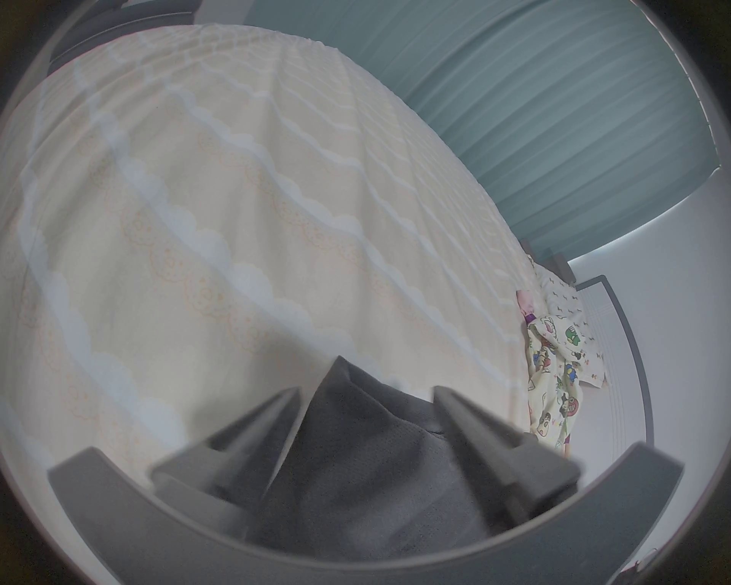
Looking at this photo, what's the depth of point column 386, row 146? Report lengths in cm.
26 cm
How do point column 231, row 310 and point column 302, row 267 compare, which is closer to the camera?
point column 231, row 310
What's the distance from my viewpoint to point column 222, row 270? Report lengths in cm.
8 cm
Can you tell how far point column 357, row 138 is from the camera? Report lengths in cm.
21 cm
